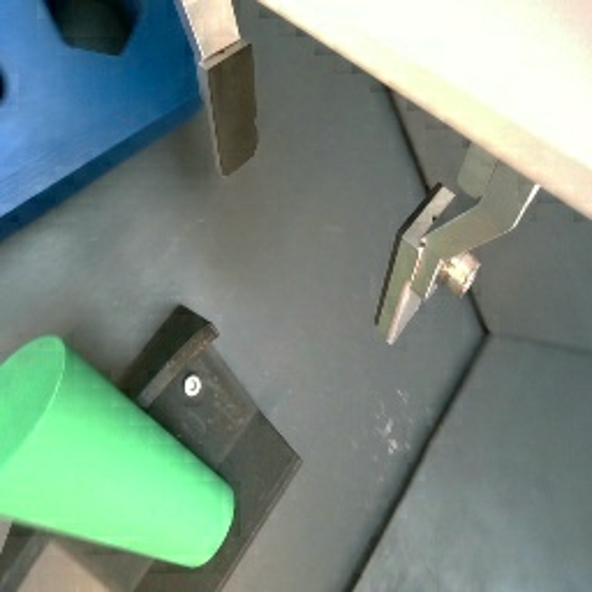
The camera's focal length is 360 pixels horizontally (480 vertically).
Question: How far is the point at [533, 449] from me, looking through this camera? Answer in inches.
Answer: 12.7 in.

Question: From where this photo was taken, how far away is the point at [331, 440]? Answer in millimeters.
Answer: 291 mm.

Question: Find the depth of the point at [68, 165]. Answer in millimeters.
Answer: 157 mm.

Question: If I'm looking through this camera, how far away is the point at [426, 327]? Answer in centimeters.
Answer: 33.4 cm.

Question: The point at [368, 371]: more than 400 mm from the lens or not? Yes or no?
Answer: No.

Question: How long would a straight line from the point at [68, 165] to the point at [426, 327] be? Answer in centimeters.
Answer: 29.3 cm.

